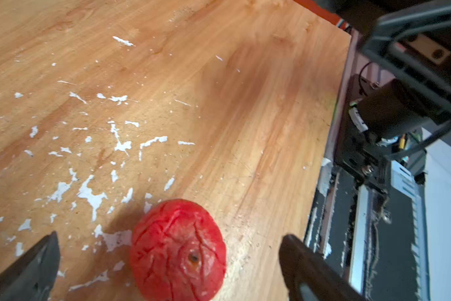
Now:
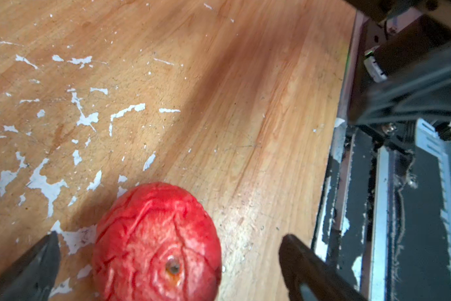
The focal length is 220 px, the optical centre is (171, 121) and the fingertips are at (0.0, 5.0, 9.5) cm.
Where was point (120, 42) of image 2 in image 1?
[148, 85]
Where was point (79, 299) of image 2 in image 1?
[114, 287]
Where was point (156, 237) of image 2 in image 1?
[183, 235]
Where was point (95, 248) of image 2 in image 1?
[136, 243]
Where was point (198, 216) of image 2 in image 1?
[211, 225]
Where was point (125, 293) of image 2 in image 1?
[162, 271]
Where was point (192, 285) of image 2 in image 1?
[206, 270]
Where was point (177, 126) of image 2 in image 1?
[192, 156]
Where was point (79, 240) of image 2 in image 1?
[115, 241]
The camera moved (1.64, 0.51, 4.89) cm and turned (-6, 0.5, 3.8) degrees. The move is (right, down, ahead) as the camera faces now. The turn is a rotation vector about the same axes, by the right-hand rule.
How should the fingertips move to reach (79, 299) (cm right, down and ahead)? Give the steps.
Match in image 1: (114, 287)
Lens distortion: small
Without the rotation = (114, 287) rotated by (6, -0.5, -3.8) degrees = (126, 257)
Disparity in x = 126 - 79 = 47 px
Pixels from centre = 126 - 171 = -45 px
Depth = (focal length * move right - pixels from centre * move ahead) / disparity = (220 * 1.64 - (-45) * 4.89) / 47 = (360.8 - (-220.05)) / 47 = 580.85 / 47 = 12.4 cm
Right of the camera ≈ -5.2 cm
Down from the camera ≈ 9.4 cm
Offset = (right, down, depth) - fingertips = (-5.2, 9.4, 12.4) - (0.0, 5.0, 9.5) = (-5.2, 4.4, 2.9) cm
Would closing now pinch that exact spot? no
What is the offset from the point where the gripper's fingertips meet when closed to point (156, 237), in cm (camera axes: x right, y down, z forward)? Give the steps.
Match in image 1: (183, 235)
Lens distortion: small
Without the rotation = (183, 235) rotated by (6, -0.5, -3.8) degrees = (187, 206)
Disparity in x = 187 - 156 = 31 px
Pixels from centre = 187 - 171 = 16 px
Depth = (focal length * move right - pixels from centre * move ahead) / disparity = (220 * 1.64 - 16 * 4.89) / 31 = (360.8 - 78.24) / 31 = 282.56 / 31 = 9.1 cm
Right of the camera ≈ -0.6 cm
Down from the camera ≈ 4.5 cm
Offset = (right, down, depth) - fingertips = (-0.6, 4.5, 9.1) - (0.0, 5.0, 9.5) = (-0.6, -0.5, -0.4) cm
Would closing now pinch that exact spot? yes
